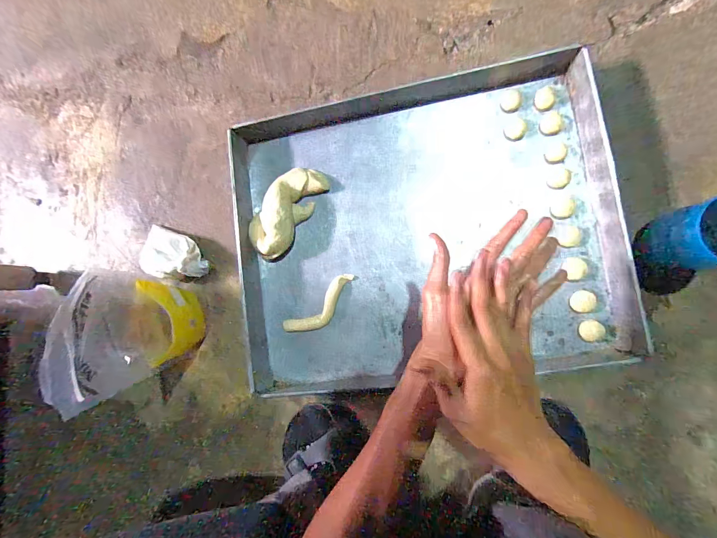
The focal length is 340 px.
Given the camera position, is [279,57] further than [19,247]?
No

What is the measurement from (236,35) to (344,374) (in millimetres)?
576

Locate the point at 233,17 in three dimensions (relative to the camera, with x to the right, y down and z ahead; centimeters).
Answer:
(-20.6, -41.3, 56.1)

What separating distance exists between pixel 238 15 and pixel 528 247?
581 millimetres

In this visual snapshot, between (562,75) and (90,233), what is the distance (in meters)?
0.806

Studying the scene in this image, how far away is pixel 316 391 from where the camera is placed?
20.71 inches

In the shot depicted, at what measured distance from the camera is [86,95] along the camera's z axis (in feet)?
1.993

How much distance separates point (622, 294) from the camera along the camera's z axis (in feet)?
1.493

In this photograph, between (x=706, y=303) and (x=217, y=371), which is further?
(x=217, y=371)

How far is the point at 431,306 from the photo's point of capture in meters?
0.331

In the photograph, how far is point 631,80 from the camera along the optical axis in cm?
47.5

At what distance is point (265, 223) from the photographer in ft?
1.692

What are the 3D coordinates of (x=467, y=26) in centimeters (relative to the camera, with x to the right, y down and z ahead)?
(16.2, -36.1, 50.9)

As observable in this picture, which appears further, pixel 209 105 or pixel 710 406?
pixel 209 105

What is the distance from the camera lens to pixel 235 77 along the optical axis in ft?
1.843

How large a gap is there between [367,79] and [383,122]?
74 millimetres

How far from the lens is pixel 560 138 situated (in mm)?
477

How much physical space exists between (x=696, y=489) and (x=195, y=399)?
703 mm

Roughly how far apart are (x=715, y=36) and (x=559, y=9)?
0.655 feet

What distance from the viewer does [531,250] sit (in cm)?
34.3

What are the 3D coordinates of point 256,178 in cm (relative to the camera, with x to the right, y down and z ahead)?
(-16.6, -14.7, 55.4)
